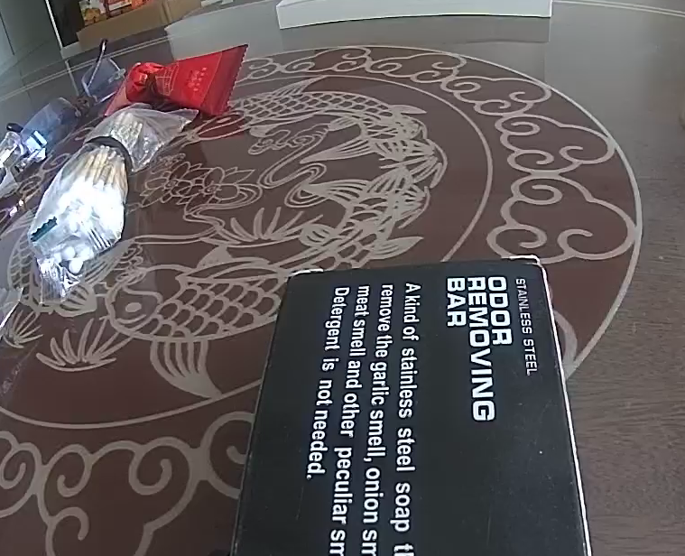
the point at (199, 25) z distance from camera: 19.5 inches
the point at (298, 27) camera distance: 16.2 inches
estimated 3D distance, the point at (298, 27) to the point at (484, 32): 5.9 inches
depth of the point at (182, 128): 11.5 inches
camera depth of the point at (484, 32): 13.3 inches
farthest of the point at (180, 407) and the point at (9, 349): The point at (9, 349)
